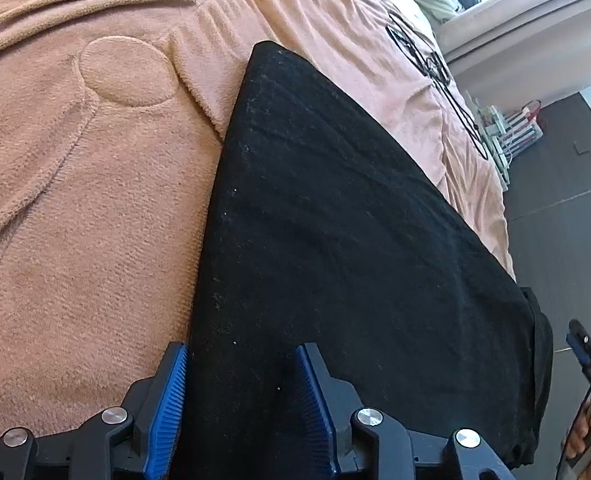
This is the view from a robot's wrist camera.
Prompt: Can you see whether the spot at pixel 25,220 or the spot at pixel 473,169 is farther from the camera?
Response: spot at pixel 473,169

Prompt: Measure how far the spot at pixel 155,239 and the spot at pixel 86,195 are from each other. (in centimeters)
Response: 3.4

Prompt: Determine whether the spot at pixel 218,244 is positioned farther from the camera than the spot at pixel 291,240.
Response: No

Prompt: At what distance from the camera does the spot at pixel 155,239 appear? (in centimeters)
Response: 12.9

Prompt: How far from the camera would you say the spot at pixel 86,195 is? (in centimeters)
Response: 11.2

Prompt: Say whether the spot at pixel 233,273 is located less than 27 cm from the camera that shot this.
Response: Yes

Prompt: Can you estimate how far the spot at pixel 233,273 is from the spot at pixel 473,169? (in centimeters)
Response: 58.1

